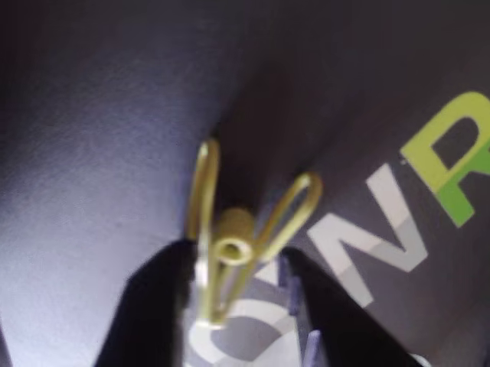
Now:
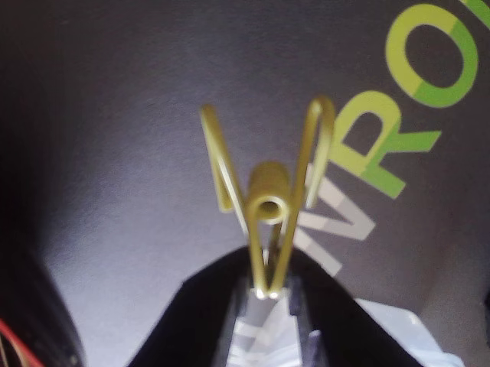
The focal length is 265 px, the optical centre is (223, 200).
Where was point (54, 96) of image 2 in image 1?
out of view
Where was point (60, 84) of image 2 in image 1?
out of view
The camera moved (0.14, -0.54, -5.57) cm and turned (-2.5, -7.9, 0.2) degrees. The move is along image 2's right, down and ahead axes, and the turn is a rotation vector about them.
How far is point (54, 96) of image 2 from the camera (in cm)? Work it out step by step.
In image 1: out of view, so can't triangulate
Estimated depth ≈ 12.4 cm
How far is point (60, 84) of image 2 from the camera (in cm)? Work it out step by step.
In image 1: out of view, so can't triangulate
Estimated depth ≈ 12.2 cm
